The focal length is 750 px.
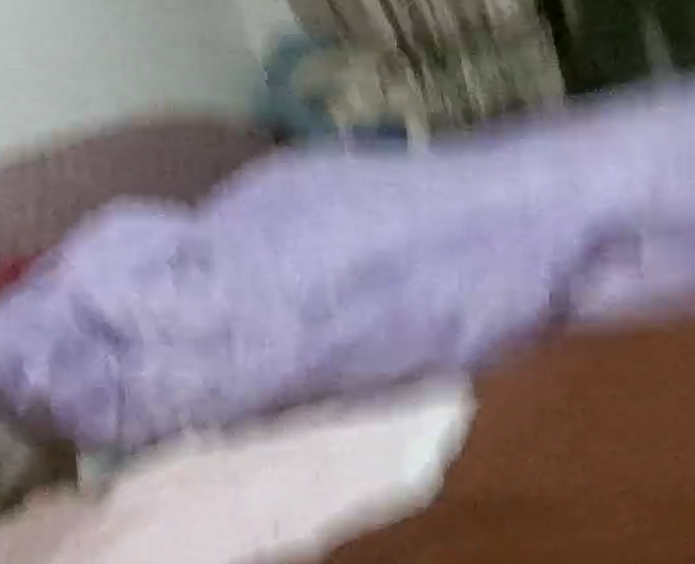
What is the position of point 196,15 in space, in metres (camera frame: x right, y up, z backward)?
(-0.570, 0.999, -2.665)

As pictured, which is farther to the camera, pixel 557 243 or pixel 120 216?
pixel 120 216

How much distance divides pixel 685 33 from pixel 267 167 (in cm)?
231.1

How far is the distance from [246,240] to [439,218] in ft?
1.366

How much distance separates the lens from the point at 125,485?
29.87 inches

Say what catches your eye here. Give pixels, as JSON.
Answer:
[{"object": "brown garment", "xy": [694, 486]}]

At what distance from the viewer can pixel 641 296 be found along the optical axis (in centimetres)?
60.3

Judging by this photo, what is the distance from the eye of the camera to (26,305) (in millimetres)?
1019

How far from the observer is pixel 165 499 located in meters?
0.680

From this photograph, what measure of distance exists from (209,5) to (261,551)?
2609mm

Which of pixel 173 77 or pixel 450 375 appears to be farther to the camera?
pixel 173 77

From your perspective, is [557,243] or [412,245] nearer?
[557,243]

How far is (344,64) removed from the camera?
2.662 meters

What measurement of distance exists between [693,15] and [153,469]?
3232 mm

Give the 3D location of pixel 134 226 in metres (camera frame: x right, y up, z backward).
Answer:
(-0.346, 0.099, -1.204)

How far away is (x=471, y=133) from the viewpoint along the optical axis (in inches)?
97.41

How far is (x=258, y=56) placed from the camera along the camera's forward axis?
2928mm

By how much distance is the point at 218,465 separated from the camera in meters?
0.708
